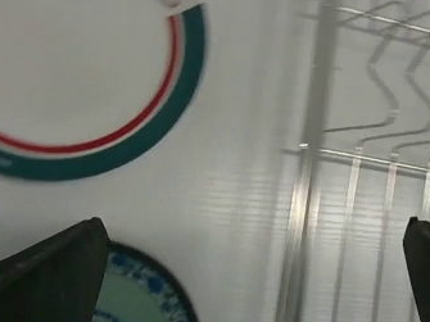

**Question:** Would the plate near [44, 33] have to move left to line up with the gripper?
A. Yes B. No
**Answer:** B.

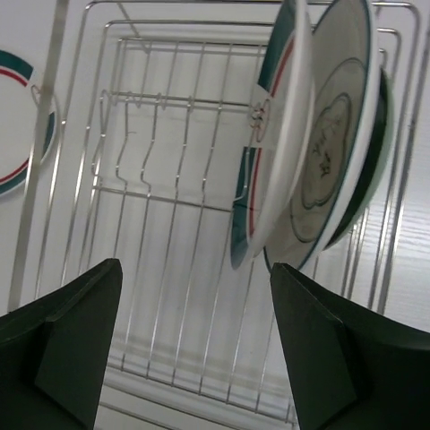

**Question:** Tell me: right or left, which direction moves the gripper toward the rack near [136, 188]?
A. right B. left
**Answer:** B.

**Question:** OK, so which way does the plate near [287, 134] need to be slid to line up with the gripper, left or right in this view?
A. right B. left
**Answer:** B.

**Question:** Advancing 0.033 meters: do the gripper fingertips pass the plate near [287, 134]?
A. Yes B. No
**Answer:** B.

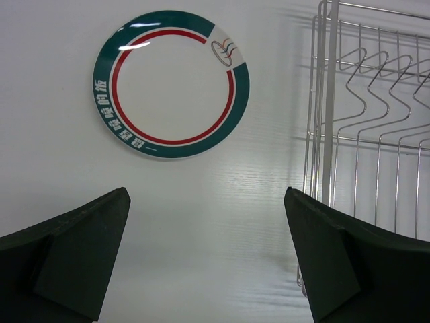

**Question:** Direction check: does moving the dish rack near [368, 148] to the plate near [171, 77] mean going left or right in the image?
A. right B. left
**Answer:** B.

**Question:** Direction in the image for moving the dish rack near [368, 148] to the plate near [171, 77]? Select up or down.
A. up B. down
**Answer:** A.

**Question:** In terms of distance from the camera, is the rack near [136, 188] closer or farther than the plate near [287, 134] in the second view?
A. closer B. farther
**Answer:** B.

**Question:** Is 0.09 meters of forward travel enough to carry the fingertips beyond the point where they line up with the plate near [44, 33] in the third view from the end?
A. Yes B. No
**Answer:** B.

